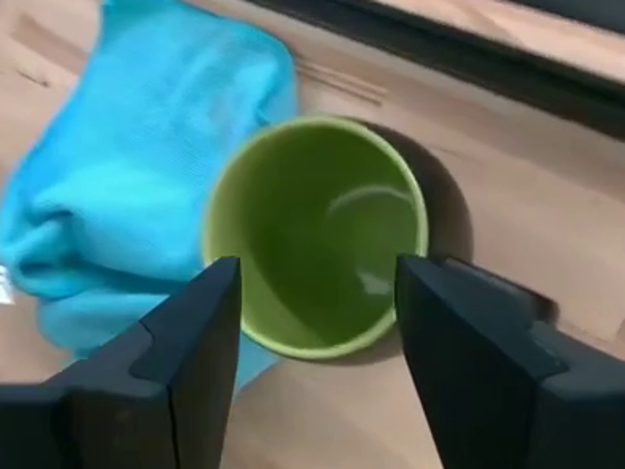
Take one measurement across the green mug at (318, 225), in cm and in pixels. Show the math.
True span ≈ 8.6 cm
Opposite edges: (262, 345), (365, 126)
Span in pixels = √((365 - 262)² + (345 - 126)²) = 242 px
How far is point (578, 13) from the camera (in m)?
0.261
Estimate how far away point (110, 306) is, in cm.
30.1
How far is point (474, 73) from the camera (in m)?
0.265
